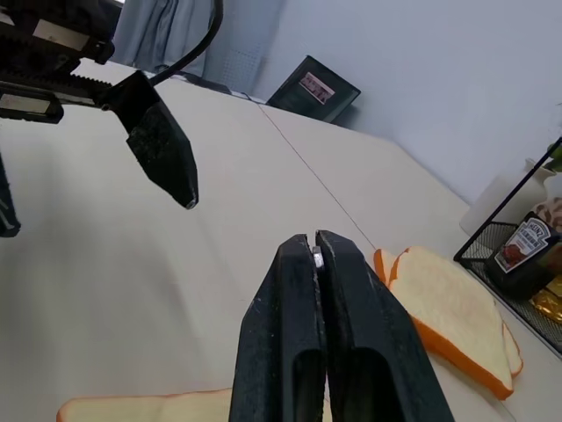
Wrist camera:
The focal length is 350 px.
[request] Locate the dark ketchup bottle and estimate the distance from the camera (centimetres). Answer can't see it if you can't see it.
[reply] 525,251, 40.8 centimeters
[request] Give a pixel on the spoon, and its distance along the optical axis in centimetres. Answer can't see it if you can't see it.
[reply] can't see it
